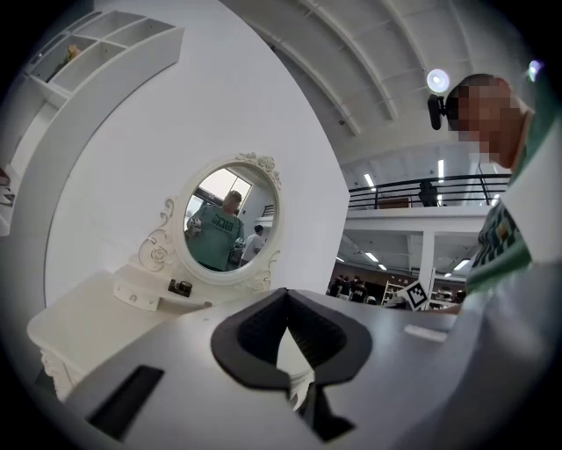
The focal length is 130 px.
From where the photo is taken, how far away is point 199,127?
1.665 ft

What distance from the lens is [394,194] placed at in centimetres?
305.3

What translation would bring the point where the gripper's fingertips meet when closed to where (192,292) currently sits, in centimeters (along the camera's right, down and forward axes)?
(-41.0, 24.9, 37.6)

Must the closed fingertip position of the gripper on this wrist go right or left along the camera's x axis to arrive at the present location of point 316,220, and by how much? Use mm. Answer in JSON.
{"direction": "right", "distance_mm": 254}

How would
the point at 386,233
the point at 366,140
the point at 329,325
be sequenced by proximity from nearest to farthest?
the point at 329,325
the point at 386,233
the point at 366,140

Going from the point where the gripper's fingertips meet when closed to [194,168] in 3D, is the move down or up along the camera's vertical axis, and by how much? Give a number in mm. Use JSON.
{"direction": "up", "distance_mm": 310}

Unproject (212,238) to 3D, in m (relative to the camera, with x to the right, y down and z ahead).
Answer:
(-0.341, 0.070, 0.599)

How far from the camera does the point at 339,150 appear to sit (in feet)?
16.121

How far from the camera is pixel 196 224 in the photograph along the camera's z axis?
0.546 m

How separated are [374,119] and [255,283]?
615.5 centimetres

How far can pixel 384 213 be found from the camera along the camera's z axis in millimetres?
2631

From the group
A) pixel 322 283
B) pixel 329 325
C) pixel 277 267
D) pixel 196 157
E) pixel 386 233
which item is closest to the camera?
pixel 329 325

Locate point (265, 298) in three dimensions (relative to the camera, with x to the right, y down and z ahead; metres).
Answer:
(-0.013, 0.054, 0.089)

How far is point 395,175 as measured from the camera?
4353mm

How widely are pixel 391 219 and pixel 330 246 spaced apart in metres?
2.359

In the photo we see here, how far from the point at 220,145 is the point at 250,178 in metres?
0.239

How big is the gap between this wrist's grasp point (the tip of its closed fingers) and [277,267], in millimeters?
702

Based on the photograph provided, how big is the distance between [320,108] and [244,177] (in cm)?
567.0

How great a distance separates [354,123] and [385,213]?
3931mm

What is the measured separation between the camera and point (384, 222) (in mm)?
2579

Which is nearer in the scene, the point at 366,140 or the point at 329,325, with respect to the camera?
the point at 329,325

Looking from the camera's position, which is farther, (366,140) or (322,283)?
(366,140)

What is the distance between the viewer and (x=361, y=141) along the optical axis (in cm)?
426.3

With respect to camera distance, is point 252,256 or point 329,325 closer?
point 329,325

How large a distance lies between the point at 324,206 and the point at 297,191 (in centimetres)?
34.2

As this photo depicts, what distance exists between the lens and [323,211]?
1.083m

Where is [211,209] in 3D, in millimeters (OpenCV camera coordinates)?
(-348, -71, 594)
